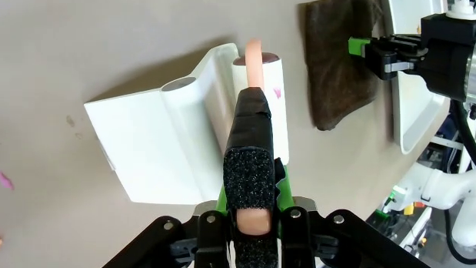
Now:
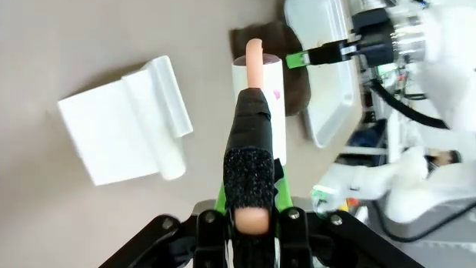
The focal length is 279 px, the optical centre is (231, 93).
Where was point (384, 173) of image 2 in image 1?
[460, 183]
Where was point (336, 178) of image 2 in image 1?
[410, 178]
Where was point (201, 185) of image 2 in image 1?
hidden
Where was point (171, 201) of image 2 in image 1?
hidden
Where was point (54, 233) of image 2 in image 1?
[79, 244]
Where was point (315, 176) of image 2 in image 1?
[391, 181]
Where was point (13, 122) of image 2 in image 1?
[29, 126]
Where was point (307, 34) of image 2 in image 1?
[406, 16]
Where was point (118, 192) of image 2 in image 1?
[159, 205]
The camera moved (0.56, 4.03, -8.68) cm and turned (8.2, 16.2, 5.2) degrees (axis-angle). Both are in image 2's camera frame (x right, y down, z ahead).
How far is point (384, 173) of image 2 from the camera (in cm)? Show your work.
Match in image 1: (460, 183)
Lens distortion: too large to triangulate
Depth by eye ≈ 81.5 cm
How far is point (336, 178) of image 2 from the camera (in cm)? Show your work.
Match in image 1: (410, 178)
Lens distortion: too large to triangulate
Depth by eye ≈ 90.0 cm
